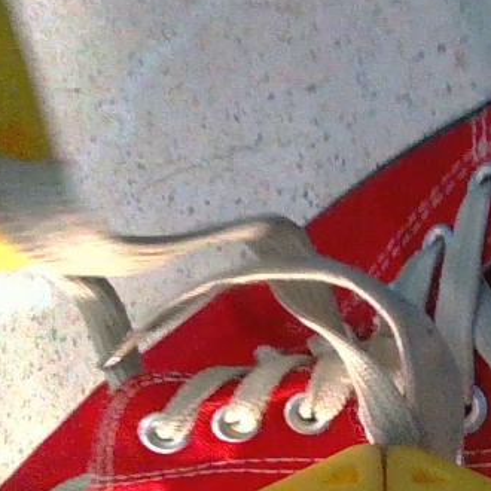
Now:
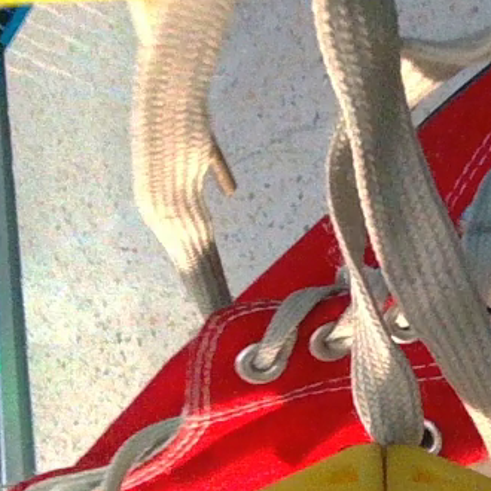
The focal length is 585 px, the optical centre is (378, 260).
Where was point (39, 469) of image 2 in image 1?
out of view
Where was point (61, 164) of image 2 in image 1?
out of view
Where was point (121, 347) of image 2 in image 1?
[56, 345]
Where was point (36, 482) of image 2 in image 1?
out of view
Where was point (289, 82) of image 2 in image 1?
[234, 96]
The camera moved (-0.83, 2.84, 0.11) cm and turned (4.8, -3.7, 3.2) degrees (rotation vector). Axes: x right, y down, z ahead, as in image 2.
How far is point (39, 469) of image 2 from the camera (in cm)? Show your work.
Same point in image 1: out of view, so can't triangulate
Estimated depth: about 29.0 cm
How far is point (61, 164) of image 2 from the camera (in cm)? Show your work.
Same point in image 1: out of view, so can't triangulate
Estimated depth: about 34.6 cm
